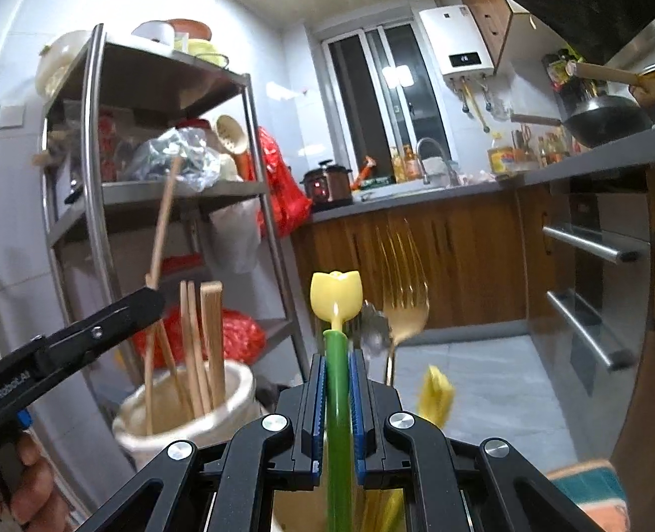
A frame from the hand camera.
Q1. Could you tell me how far apart pixel column 361, row 204 and pixel column 191, row 308 really are? Use a full sentence.
A1. Pixel column 191, row 308 lies at a distance from pixel column 361, row 204 of about 1.40 meters.

Q2. Determine the distance from pixel column 358, row 120 to pixel column 382, row 80. Use a full sentence.
A2. distance from pixel column 358, row 120 to pixel column 382, row 80 is roughly 0.37 meters

Q3. What's the camera's distance to pixel column 377, row 145? Use a full sentence.
A3. Pixel column 377, row 145 appears at a camera distance of 2.11 meters.

